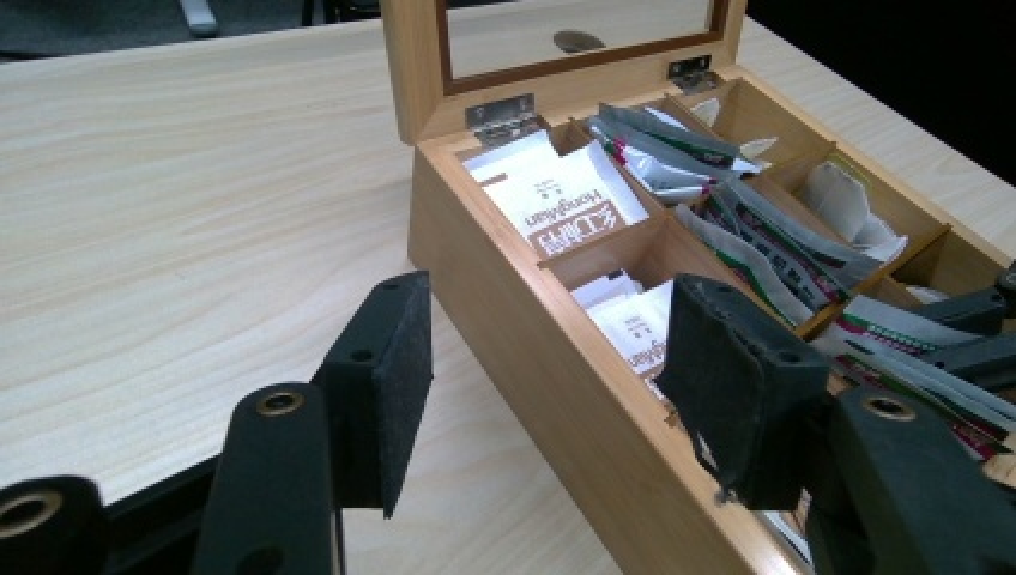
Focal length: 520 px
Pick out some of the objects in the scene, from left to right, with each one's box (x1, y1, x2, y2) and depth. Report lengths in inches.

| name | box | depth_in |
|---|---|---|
| wooden tea box | [381, 0, 1009, 573] | 8.9 |
| white paper sachet | [462, 129, 558, 184] | 9.5 |
| white paper sachet | [470, 139, 647, 259] | 8.9 |
| white paper sachet | [573, 271, 642, 309] | 8.9 |
| white paper sachet | [587, 280, 673, 405] | 8.3 |
| foil tea bag packet | [599, 103, 740, 168] | 9.6 |
| white paper sachet | [690, 98, 721, 127] | 11.8 |
| white paper sachet | [803, 161, 908, 261] | 10.9 |

